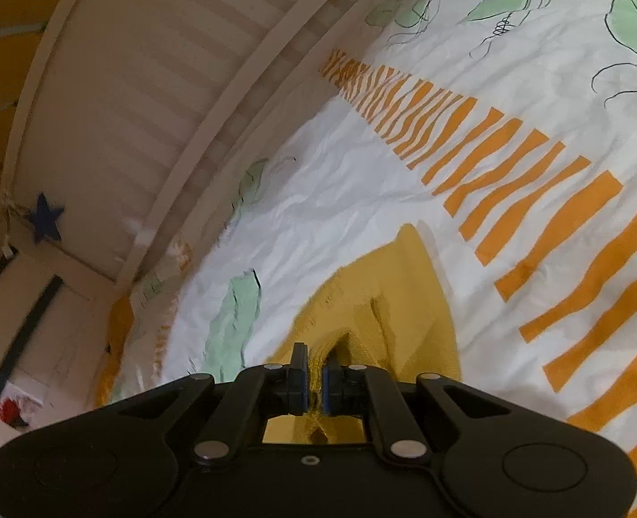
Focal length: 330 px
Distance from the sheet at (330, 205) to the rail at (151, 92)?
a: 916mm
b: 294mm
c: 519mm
a

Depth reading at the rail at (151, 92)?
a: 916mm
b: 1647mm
a

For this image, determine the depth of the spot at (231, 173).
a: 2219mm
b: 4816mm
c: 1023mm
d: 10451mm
c

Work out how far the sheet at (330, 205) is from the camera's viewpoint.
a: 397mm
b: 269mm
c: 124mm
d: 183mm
a

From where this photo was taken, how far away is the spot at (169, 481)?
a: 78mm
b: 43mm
b

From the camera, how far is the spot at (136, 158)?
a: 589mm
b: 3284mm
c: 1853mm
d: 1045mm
d

